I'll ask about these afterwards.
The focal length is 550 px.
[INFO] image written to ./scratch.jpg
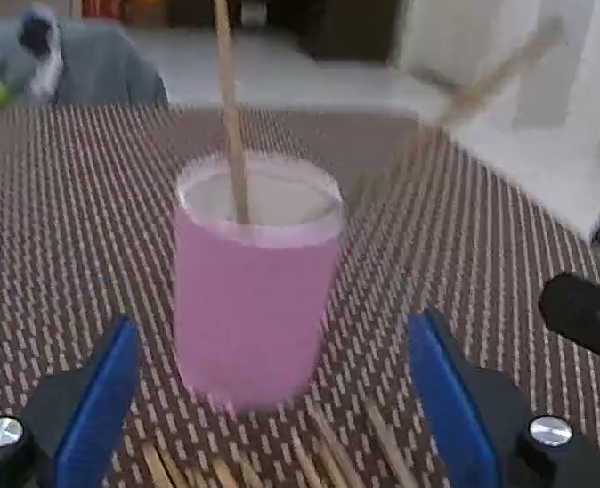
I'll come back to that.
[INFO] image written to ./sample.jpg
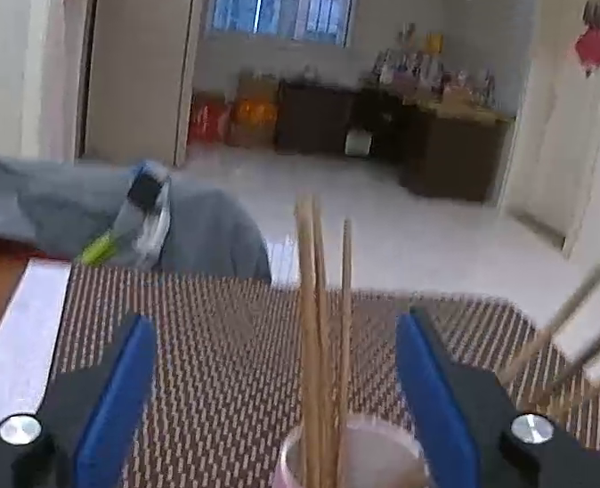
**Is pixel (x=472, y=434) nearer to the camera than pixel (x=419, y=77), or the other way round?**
Looking at pixel (x=419, y=77) and pixel (x=472, y=434), what sits nearer the lens is pixel (x=472, y=434).

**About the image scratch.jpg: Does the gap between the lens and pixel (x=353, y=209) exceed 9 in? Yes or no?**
yes

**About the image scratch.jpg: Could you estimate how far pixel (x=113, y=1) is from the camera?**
Seen from the camera, pixel (x=113, y=1) lies at a depth of 154.4 in.

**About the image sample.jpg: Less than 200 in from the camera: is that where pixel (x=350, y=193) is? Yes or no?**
yes

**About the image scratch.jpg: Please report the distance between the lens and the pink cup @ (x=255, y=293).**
The camera depth at the pink cup @ (x=255, y=293) is 10.1 in.

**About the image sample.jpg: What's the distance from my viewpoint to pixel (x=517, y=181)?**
The picture puts pixel (x=517, y=181) at a depth of 148.4 in.

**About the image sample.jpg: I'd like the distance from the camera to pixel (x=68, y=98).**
Pixel (x=68, y=98) is at a depth of 111.9 in.

